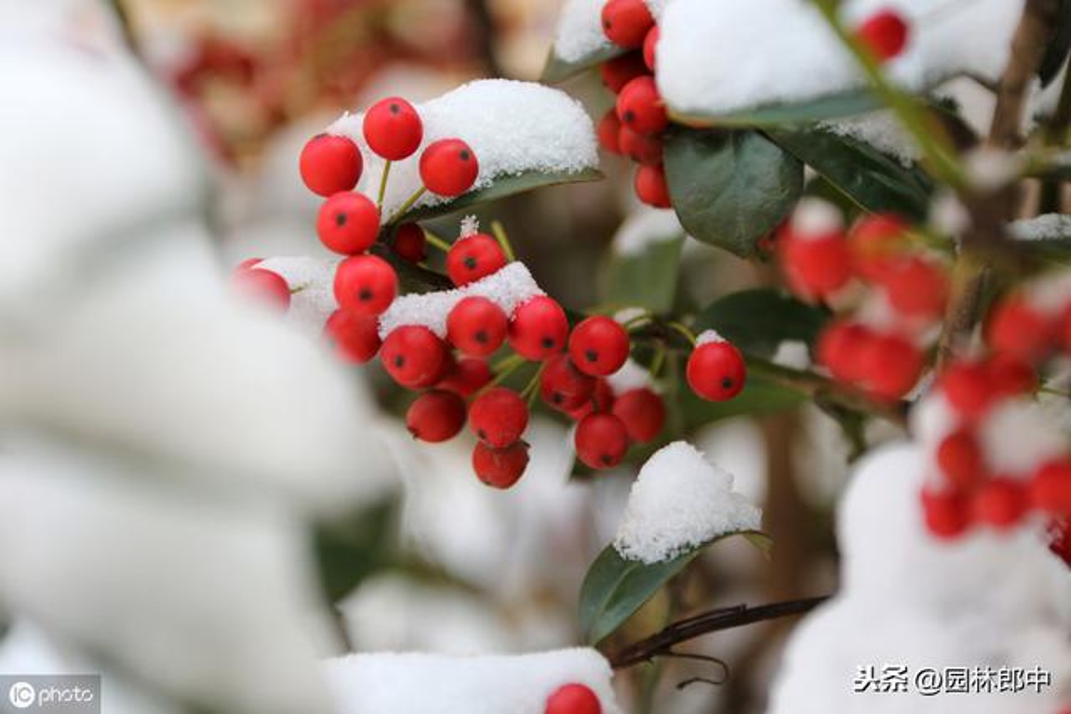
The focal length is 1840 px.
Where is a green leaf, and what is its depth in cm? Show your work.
Position in the image: (787, 112)
Endpoints: (675, 119), (879, 102)
Size in pixels = sqrt((879 - 675)**2 + (119 - 102)**2) = 205 px
Actual size ~ 2.2 cm
Distance = focal length * actual size / size in pixels = 1840 * 2.2 / 205 = 19.7 cm
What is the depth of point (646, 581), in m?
0.234
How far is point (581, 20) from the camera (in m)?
0.249
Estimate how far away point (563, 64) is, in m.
0.247
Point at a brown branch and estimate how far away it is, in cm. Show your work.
Position in the image: (705, 627)
Endpoints: (609, 657), (825, 597)
Size in pixels = sqrt((825 - 609)**2 + (657 - 597)**2) = 224 px
Actual size ~ 2.9 cm
Distance = focal length * actual size / size in pixels = 1840 * 2.9 / 224 = 23.8 cm
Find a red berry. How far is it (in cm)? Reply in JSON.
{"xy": [415, 357], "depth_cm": 22.3}
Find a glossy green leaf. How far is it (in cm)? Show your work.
Position in the image: (502, 191)
Endpoints: (400, 219), (599, 171)
Size in pixels = sqrt((599 - 400)**2 + (219 - 171)**2) = 205 px
Actual size ~ 2.6 cm
Distance = focal length * actual size / size in pixels = 1840 * 2.6 / 205 = 23.3 cm
